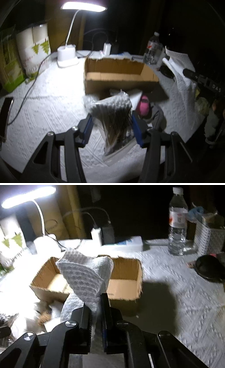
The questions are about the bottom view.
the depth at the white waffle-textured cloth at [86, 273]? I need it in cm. 10.9 cm
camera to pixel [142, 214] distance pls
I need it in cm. 68.6 cm
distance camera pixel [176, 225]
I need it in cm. 37.1 cm
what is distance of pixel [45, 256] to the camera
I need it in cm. 49.1 cm
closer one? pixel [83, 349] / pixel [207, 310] pixel [83, 349]
